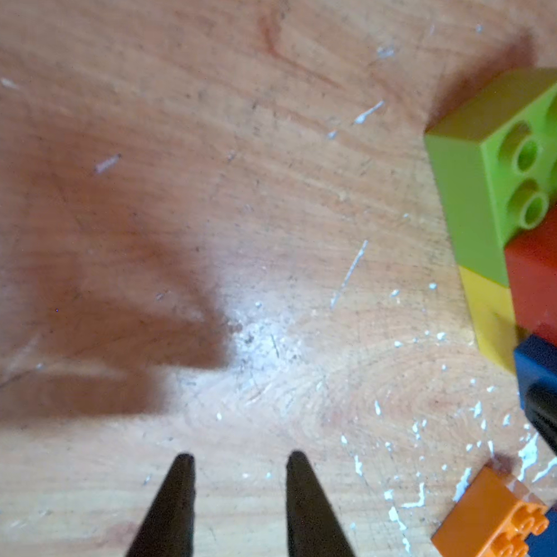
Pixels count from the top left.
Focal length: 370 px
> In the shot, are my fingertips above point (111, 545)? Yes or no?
Yes.
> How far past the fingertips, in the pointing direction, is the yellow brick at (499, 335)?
1.9 inches.
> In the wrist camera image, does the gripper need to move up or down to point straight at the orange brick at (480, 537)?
Down.
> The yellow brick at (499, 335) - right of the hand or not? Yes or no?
Yes.
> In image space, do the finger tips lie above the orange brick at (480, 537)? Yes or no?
Yes.
